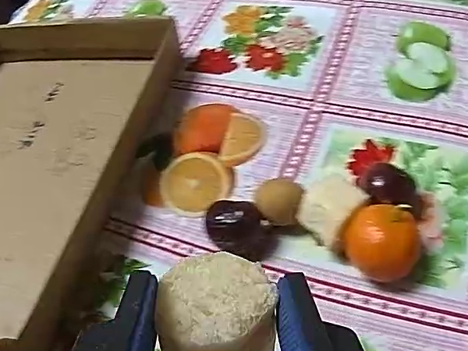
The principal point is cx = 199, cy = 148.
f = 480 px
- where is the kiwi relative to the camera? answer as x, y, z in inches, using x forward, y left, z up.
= (9.3, -1.2, -0.8)
